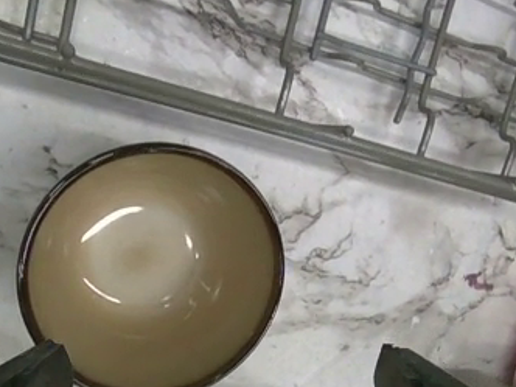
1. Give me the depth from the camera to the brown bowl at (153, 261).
0.311 m
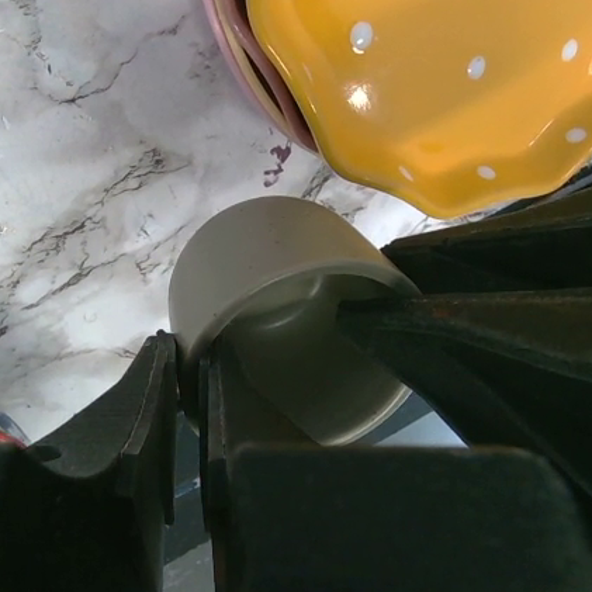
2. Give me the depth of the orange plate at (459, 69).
0.189 m
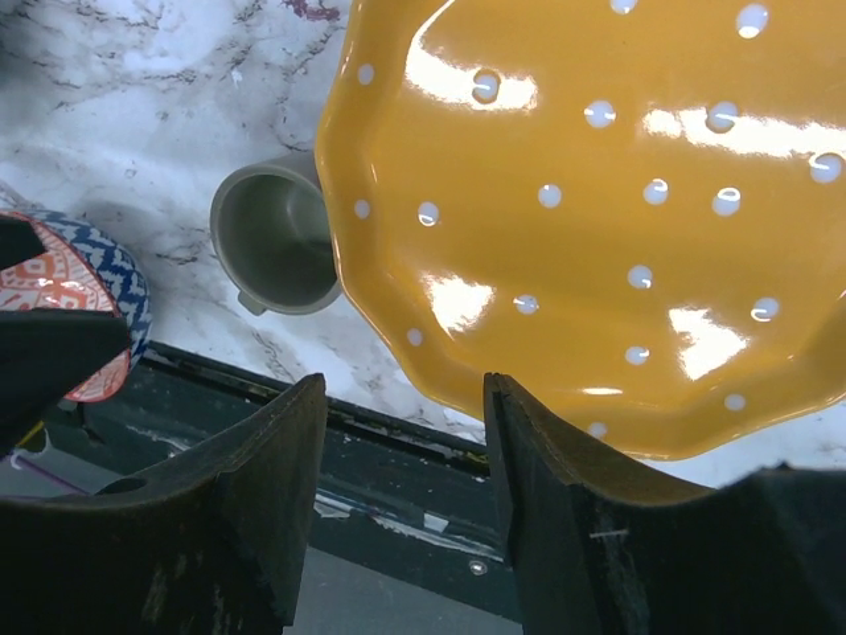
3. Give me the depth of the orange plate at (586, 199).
0.176 m
